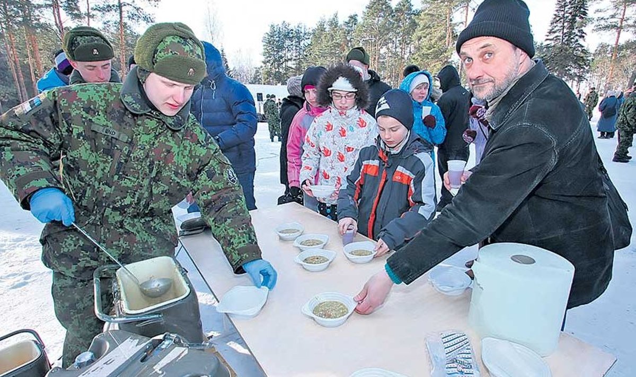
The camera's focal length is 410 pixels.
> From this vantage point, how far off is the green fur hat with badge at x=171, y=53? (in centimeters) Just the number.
126.1
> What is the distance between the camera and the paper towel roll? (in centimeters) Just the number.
98.2
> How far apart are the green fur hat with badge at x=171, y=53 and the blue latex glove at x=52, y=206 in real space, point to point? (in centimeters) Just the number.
58.0
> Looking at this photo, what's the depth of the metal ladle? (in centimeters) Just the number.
127.9
